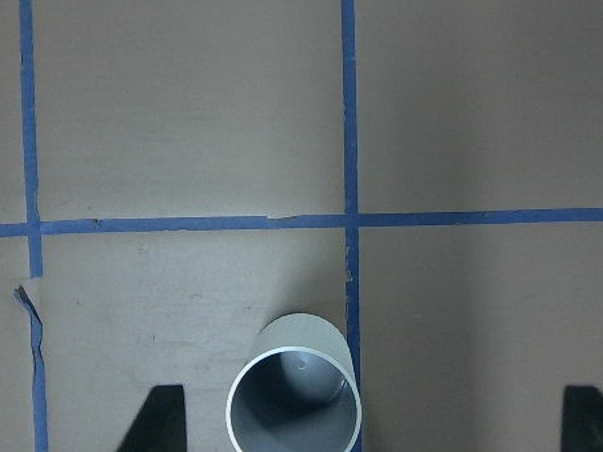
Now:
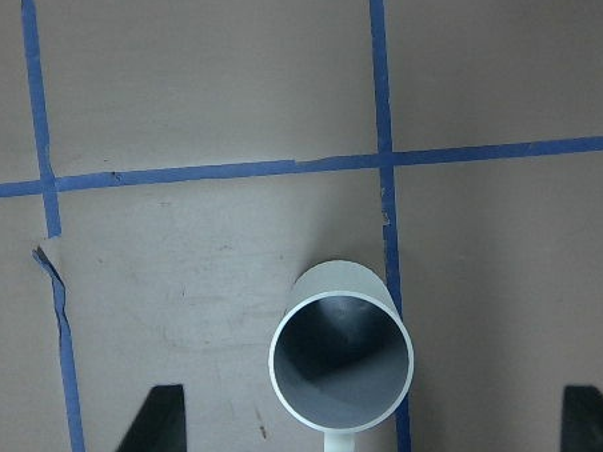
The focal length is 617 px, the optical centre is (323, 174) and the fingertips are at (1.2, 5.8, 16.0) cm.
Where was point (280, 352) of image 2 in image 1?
[239, 399]
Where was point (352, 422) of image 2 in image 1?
out of view
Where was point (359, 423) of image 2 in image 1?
out of view
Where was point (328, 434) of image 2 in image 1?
out of view
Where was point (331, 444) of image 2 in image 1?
out of view
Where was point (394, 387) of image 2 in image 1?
[341, 440]
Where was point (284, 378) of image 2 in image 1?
[242, 424]
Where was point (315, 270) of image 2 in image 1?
[280, 321]
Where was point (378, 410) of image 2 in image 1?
out of view
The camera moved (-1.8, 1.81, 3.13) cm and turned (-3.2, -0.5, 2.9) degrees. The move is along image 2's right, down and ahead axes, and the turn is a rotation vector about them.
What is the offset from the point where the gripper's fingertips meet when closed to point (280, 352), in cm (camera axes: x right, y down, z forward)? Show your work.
In image 1: (239, 399)
Lens distortion: small
Corrected for the turn = (239, 399) rotated by (3.2, 0.5, -2.9) degrees = (256, 364)
Shift in x = 256 - 280 = -24 px
Pixels from centre = 256 - 323 = -67 px
Depth = (focal length × move right - pixels from centre × move ahead) / shift = (617 × (-1.8) - (-67) × 3.13) / (-24) = (-1110.6 - (-209.71)) / (-24) = -900.89 / (-24) = 37.5 cm
Right of the camera = (x - centre x) × depth / focal length = (280 - 323) × 37.5 / 617 = -2.6 cm
Down from the camera = (y - centre y) × depth / focal length = (352 - 174) × 37.5 / 617 = 10.8 cm
Offset = (right, down, depth) - fingertips = (-2.6, 10.8, 37.5) - (1.2, 5.8, 16.0) = (-3.8, 5.0, 21.5) cm
Between the fingers? no
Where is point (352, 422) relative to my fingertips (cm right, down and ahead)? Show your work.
In image 1: out of view, so can't triangulate
Depth by eye ≈ 35.7 cm
Right of the camera = (x - centre x) × depth / focal length = (352 - 323) × 35.7 / 617 = 1.7 cm
Down from the camera = (y - centre y) × depth / focal length = (422 - 174) × 35.7 / 617 = 14.3 cm
Offset = (right, down, depth) - fingertips = (1.7, 14.3, 35.7) - (1.2, 5.8, 16.0) = (0.5, 8.5, 19.7) cm
Between the fingers? no
